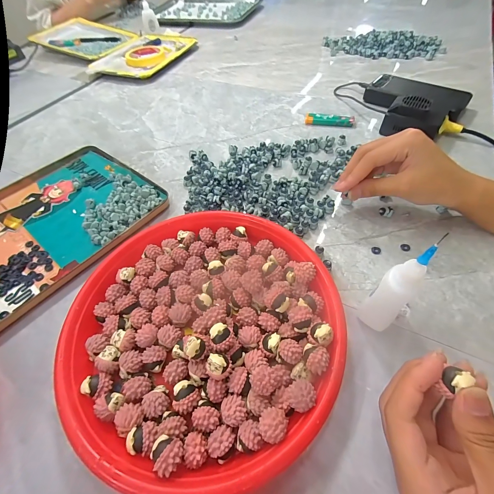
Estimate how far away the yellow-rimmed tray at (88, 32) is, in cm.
73.1
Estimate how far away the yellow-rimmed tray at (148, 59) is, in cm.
66.7
